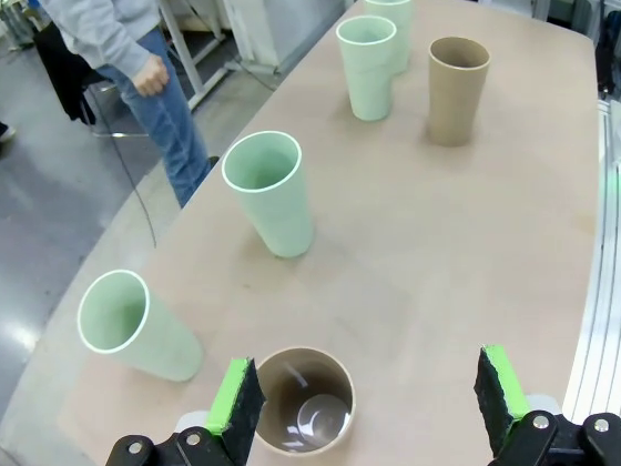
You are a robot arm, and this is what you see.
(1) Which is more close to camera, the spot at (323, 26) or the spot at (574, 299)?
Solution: the spot at (574, 299)
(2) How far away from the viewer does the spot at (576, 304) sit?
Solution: 435 millimetres
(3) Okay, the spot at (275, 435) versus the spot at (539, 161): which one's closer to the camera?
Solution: the spot at (275, 435)
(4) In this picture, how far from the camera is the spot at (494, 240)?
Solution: 505 millimetres
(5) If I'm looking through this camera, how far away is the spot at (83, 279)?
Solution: 1676 millimetres
